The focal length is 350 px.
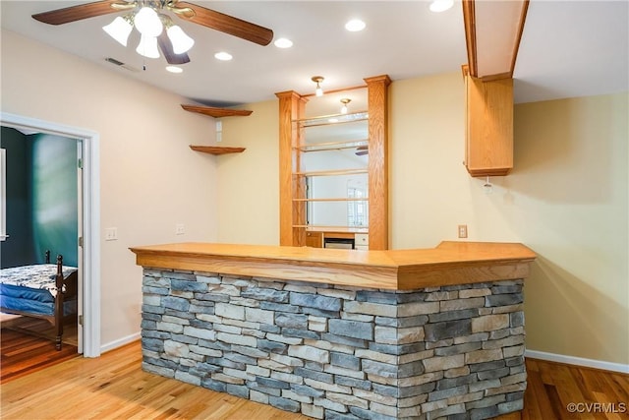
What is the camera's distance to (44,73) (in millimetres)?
2770

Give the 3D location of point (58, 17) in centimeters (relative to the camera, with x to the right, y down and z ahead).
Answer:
(-145, -109, 198)

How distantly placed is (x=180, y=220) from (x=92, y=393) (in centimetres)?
189

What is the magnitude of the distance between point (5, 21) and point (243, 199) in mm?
2533

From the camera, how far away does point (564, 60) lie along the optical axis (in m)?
2.21

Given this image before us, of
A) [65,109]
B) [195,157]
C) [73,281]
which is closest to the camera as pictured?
[65,109]

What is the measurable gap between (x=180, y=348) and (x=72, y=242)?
9.14 feet

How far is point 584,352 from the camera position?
2936 millimetres

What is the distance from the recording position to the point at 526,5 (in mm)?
1577

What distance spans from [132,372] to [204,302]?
3.24 ft

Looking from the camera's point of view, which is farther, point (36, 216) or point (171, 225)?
point (36, 216)

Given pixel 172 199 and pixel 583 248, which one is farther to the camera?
pixel 172 199

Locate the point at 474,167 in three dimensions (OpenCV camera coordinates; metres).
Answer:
(1.25, -0.33, 2.71)

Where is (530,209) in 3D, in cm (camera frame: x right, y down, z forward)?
(188, -1, 303)

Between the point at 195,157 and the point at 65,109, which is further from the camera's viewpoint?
the point at 195,157

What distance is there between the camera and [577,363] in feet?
9.65

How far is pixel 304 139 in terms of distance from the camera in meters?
4.10

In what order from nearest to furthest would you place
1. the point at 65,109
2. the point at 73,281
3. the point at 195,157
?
the point at 65,109, the point at 73,281, the point at 195,157

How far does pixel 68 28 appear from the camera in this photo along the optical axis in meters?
2.51

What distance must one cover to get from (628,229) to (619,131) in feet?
2.62

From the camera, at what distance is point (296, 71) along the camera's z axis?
326 cm

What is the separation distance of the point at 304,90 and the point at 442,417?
3.18m

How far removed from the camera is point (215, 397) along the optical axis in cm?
238
